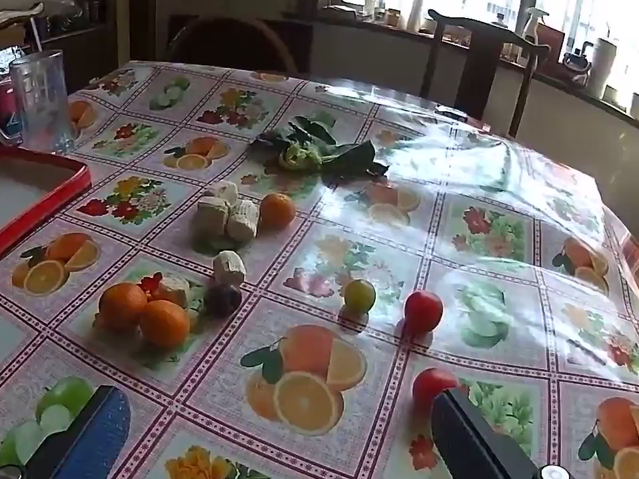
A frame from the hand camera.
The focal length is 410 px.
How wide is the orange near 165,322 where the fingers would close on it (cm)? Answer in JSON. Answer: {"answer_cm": 3.5}
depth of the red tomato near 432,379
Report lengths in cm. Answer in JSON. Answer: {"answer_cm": 25.1}
